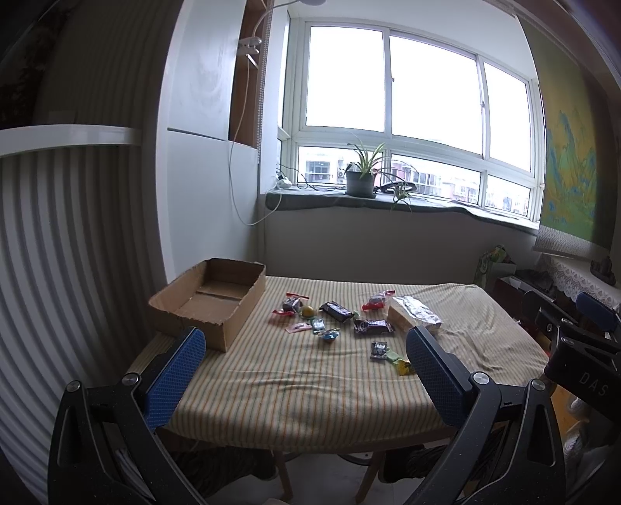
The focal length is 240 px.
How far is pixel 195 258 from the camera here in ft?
1.76

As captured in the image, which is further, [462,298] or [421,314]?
[462,298]

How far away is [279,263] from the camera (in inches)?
41.38

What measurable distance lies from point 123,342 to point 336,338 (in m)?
0.48

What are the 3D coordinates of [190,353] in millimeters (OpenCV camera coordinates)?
(-50, 42, 90)

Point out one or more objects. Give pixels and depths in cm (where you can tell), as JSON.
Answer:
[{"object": "red packet", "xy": [377, 300], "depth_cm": 47.4}, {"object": "striped cloth", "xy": [310, 373], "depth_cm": 32.0}, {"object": "empty cardboard box", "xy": [209, 299], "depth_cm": 48.9}, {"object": "ribbed white wall panel", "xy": [58, 272]}, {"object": "potted plant", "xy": [360, 180], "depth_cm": 95.6}]

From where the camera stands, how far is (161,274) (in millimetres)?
409

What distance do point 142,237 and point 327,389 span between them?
1.395 ft

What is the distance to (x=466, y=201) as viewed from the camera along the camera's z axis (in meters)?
1.53

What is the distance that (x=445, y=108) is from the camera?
1.31 m

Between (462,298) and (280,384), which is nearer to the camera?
(280,384)

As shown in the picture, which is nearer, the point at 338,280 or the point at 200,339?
the point at 200,339

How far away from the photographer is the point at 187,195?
47.1 cm

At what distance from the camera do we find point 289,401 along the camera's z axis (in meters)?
0.27

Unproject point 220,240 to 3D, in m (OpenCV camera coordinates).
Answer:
(-0.250, -0.053, 0.665)

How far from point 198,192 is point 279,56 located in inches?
39.95

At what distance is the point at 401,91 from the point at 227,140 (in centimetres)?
145.1

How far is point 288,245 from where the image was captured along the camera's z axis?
1019mm
